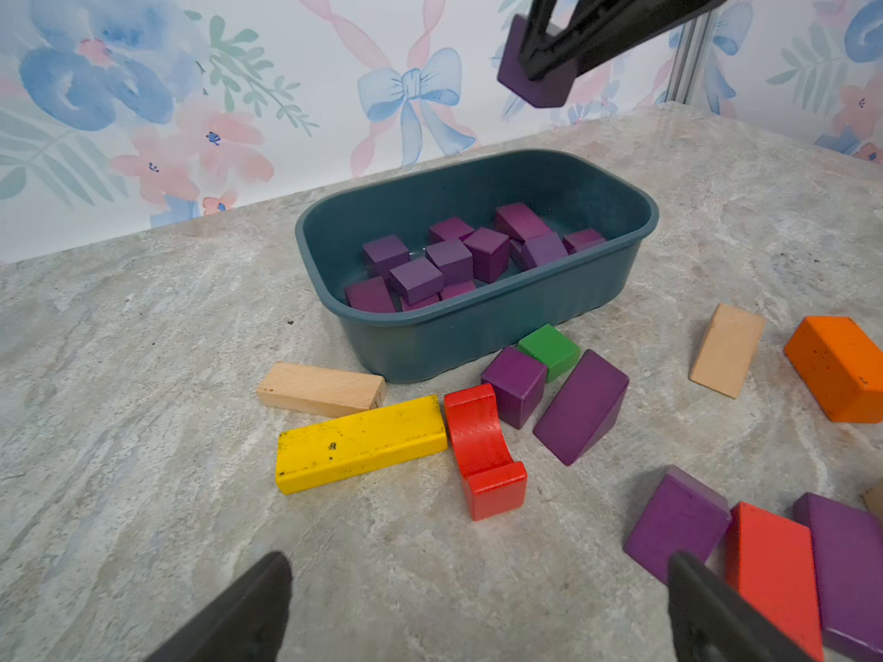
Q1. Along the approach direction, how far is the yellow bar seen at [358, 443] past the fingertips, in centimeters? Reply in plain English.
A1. Moving straight along its axis, the tool tip reaches the level of the yellow bar seen at [358, 443] after 10.3 centimeters.

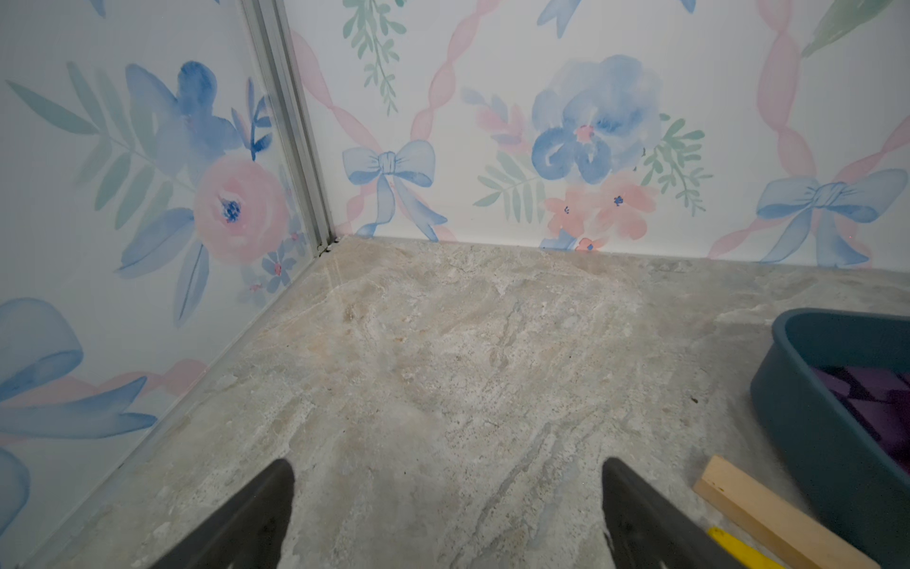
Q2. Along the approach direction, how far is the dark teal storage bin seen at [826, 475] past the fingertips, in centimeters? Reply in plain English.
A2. Moving straight along its axis, the tool tip reaches the level of the dark teal storage bin seen at [826, 475] after 5.6 centimeters.

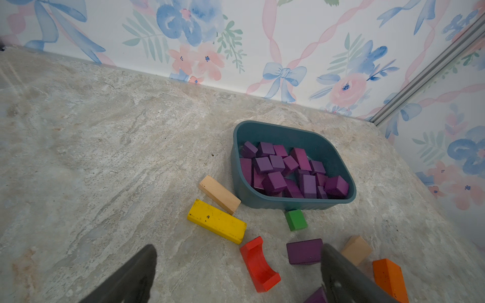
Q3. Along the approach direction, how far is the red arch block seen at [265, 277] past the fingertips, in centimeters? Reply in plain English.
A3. Moving straight along its axis, the tool tip reaches the level of the red arch block seen at [265, 277] after 7.2 centimeters.

